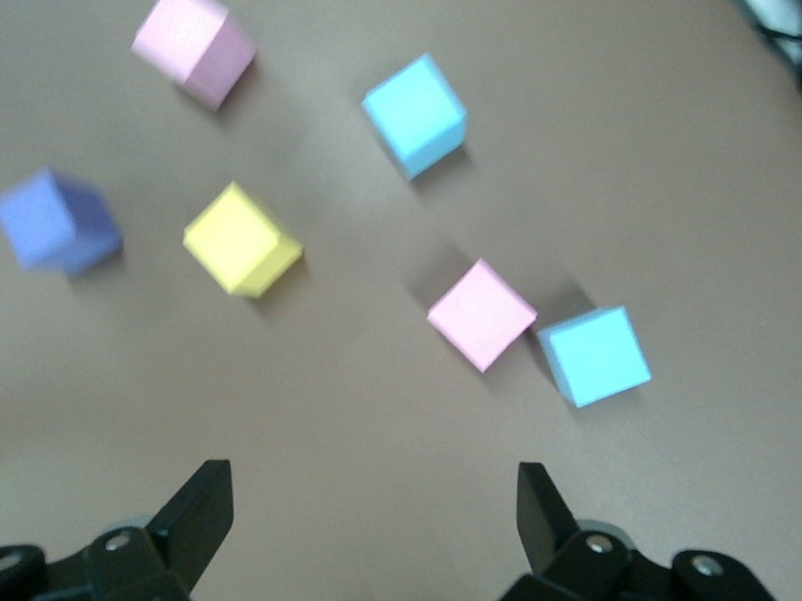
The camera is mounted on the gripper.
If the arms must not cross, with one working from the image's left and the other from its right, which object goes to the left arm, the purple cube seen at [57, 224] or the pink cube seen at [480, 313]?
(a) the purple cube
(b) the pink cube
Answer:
a
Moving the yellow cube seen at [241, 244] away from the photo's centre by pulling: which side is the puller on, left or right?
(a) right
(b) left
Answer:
b
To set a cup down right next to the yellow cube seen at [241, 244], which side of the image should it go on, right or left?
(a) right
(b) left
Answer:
b
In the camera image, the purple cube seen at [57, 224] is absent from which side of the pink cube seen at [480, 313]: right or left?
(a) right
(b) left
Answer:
a
